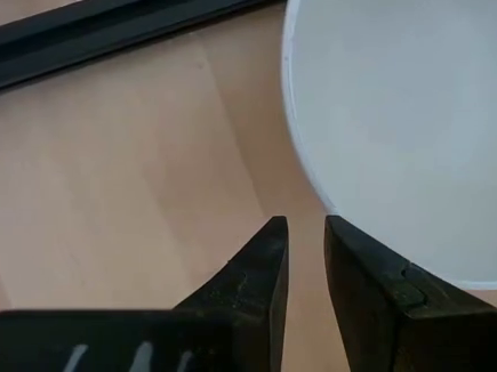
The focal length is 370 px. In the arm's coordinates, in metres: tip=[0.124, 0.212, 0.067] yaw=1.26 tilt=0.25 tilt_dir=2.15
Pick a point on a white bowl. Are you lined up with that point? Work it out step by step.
White bowl: pixel (463, 111)
Going straight down, the gripper lands at: (267, 184)
Gap right in the picture: about 0.096 m
Gap up in the picture: about 0.036 m
Picture right, in the arm's axes = (cos(yaw), sin(yaw)) = (cos(1.26), sin(1.26)) = (0.306, 0.952)
Picture up, in the arm's axes = (-sin(yaw), cos(yaw)) = (-0.952, 0.306)
Move = gap right * picture right + gap up * picture up = 0.096 * (0.306, 0.952) + 0.036 * (-0.952, 0.306) = (-0.005, 0.102) m
Goal = tip + move = (0.124, 0.212) + (-0.005, 0.102) = (0.119, 0.314) m
Distance to move = sqrt((-0.005)^2 + 0.102^2) = 0.102 m
Lined up (within 0.02 m)? 0.102 >= 0.02, so no
